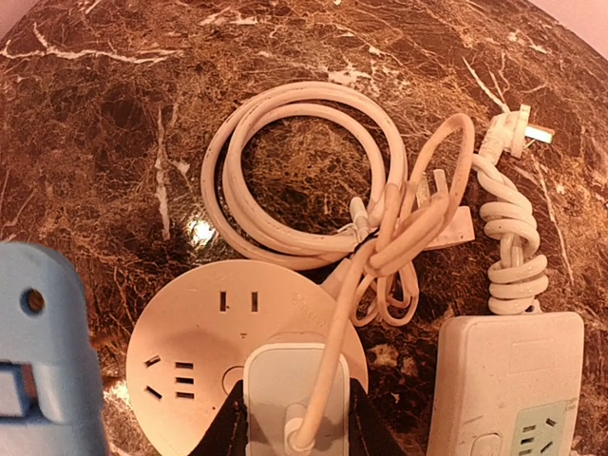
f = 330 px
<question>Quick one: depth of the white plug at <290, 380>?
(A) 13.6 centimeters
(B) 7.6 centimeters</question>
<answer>B</answer>
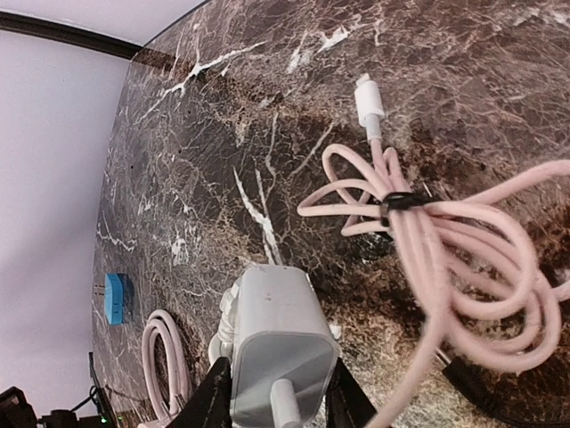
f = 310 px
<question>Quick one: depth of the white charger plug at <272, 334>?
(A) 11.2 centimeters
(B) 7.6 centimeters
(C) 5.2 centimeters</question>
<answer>B</answer>
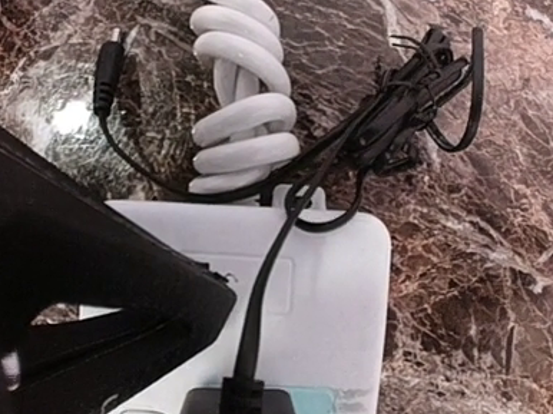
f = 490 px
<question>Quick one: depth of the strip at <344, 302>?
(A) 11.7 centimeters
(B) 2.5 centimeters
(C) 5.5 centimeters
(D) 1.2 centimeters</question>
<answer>A</answer>
